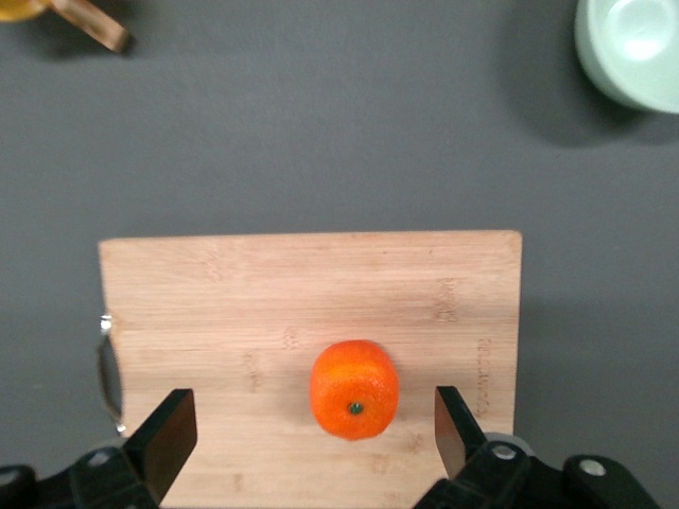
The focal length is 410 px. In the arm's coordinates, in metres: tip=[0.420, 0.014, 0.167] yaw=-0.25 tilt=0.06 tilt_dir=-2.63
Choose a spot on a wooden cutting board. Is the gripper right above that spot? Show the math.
Wooden cutting board: pixel (223, 317)
Where the gripper would land: (339, 310)
Offset right in the picture ≈ -0.094 m
Offset up in the picture ≈ -0.005 m
Picture right, in the arm's axes = (cos(yaw), sin(yaw)) = (cos(-0.25), sin(-0.25)) = (0.969, -0.247)
Picture up, in the arm's axes = (-sin(yaw), cos(yaw)) = (0.247, 0.969)
Move = offset right · picture right + offset up · picture up = -0.094 · (0.969, -0.247) + (-0.005) · (0.247, 0.969) = (-0.092, 0.018) m
New position = tip + move = (0.420, 0.014) + (-0.092, 0.018) = (0.328, 0.032) m
Length of the move = √((-0.092)² + 0.018²) = 0.094 m
Lined up (within 0.02 m)? 0.094 ≥ 0.02, so no
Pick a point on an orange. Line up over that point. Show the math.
Orange: pixel (354, 376)
Where the gripper would land: (339, 310)
Offset right in the picture ≈ 0.013 m
Offset up in the picture ≈ -0.034 m
Picture right, in the arm's axes = (cos(yaw), sin(yaw)) = (cos(-0.25), sin(-0.25)) = (0.969, -0.247)
Picture up, in the arm's axes = (-sin(yaw), cos(yaw)) = (0.247, 0.969)
Move = offset right · picture right + offset up · picture up = 0.013 · (0.969, -0.247) + (-0.034) · (0.247, 0.969) = (0.004, -0.036) m
New position = tip + move = (0.420, 0.014) + (0.004, -0.036) = (0.424, -0.022) m
Length of the move = √(0.004² + (-0.036)²) = 0.036 m
Lined up before the move (within 0.02 m)? 0.036 ≥ 0.02, so no
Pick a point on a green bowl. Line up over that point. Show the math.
Green bowl: pixel (626, 37)
Where the gripper would land: (339, 310)
Offset right in the picture ≈ 0.209 m
Offset up in the picture ≈ 0.198 m
Picture right, in the arm's axes = (cos(yaw), sin(yaw)) = (cos(-0.25), sin(-0.25)) = (0.969, -0.247)
Picture up, in the arm's axes = (-sin(yaw), cos(yaw)) = (0.247, 0.969)
Move = offset right · picture right + offset up · picture up = 0.209 · (0.969, -0.247) + 0.198 · (0.247, 0.969) = (0.251, 0.140) m
New position = tip + move = (0.420, 0.014) + (0.251, 0.140) = (0.671, 0.154) m
Length of the move = √(0.251² + 0.140²) = 0.287 m
Lined up before the move (within 0.02 m)? 0.287 ≥ 0.02, so no
